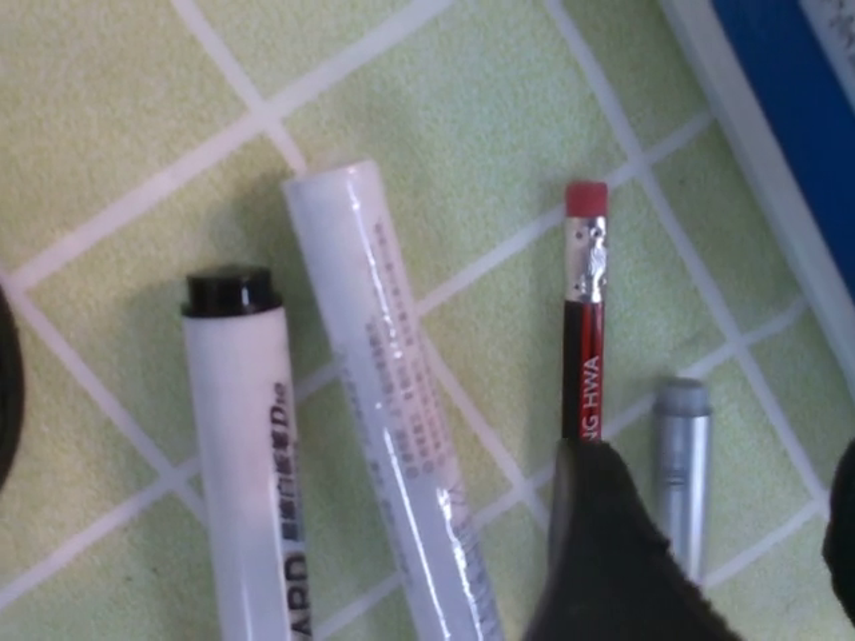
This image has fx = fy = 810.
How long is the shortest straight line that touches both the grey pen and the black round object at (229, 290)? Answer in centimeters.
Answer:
7
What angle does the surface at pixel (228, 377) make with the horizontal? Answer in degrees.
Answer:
8
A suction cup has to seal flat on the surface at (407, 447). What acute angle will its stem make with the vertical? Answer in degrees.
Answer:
13
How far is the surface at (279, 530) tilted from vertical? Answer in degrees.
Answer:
75
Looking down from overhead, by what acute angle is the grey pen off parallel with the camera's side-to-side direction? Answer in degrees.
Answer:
86
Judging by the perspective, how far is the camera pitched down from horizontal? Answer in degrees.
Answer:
74
